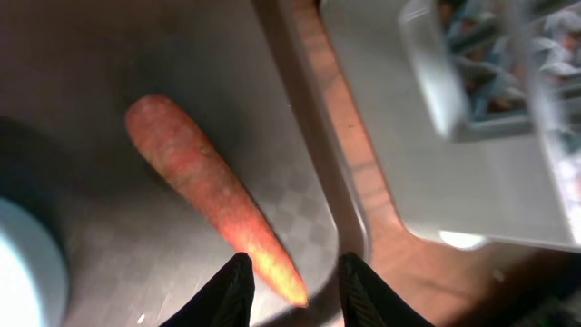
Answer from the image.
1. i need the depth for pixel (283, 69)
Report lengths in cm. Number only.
17.0
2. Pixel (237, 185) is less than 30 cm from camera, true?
Yep.
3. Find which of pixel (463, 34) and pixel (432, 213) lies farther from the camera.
pixel (432, 213)
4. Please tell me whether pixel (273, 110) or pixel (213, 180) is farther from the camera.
pixel (273, 110)
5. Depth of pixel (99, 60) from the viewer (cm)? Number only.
14.5
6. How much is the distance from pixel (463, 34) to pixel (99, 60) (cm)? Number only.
16.7
